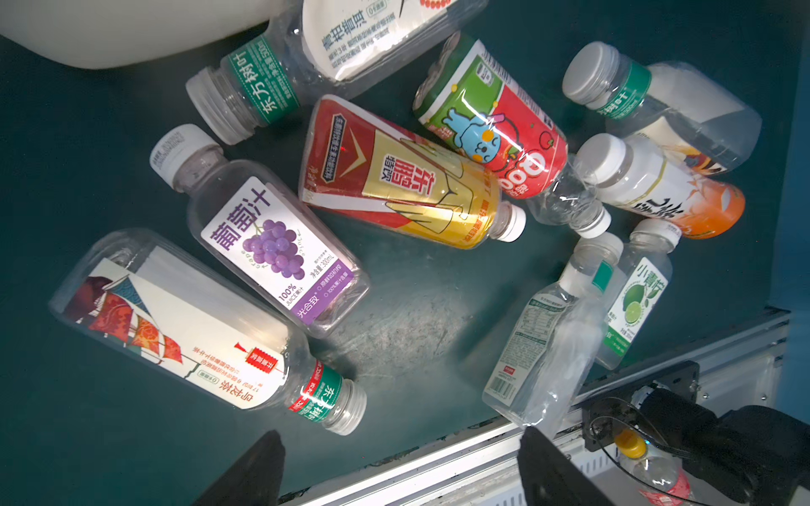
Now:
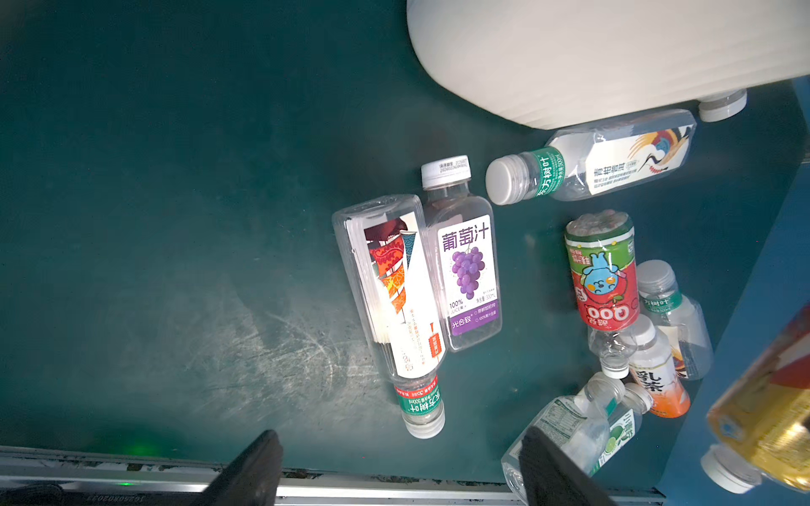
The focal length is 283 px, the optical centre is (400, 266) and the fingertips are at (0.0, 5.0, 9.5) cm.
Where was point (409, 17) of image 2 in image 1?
out of view
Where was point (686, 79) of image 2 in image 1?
out of view
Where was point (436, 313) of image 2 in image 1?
[237, 331]
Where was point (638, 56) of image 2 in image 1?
out of view
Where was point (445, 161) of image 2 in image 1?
[153, 154]
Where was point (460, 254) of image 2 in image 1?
[252, 240]
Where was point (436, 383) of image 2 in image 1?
[316, 385]
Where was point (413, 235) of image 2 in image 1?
[126, 282]
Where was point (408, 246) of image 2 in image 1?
[130, 295]
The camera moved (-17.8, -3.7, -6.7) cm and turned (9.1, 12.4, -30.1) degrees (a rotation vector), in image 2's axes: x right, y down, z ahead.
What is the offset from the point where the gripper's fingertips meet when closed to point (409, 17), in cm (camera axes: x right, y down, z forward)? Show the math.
Match in image 1: out of view, so can't triangulate
Depth by eye ≈ 20.6 cm
Right of the camera ≈ 0.6 cm
Down from the camera ≈ -17.0 cm
From the fingertips = (right, down, depth) − fingertips = (0.6, -17.0, 20.6) − (0.0, 5.0, 9.5) = (0.6, -22.0, 11.1) cm
Between the fingers? no
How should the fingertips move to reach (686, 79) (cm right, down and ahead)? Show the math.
Match in image 1: out of view, so can't triangulate
Depth by eye ≈ 16.0 cm
Right of the camera ≈ 16.1 cm
Down from the camera ≈ -9.9 cm
From the fingertips = (right, down, depth) − fingertips = (16.1, -9.9, 16.0) − (0.0, 5.0, 9.5) = (16.1, -14.9, 6.5) cm
Between the fingers? no
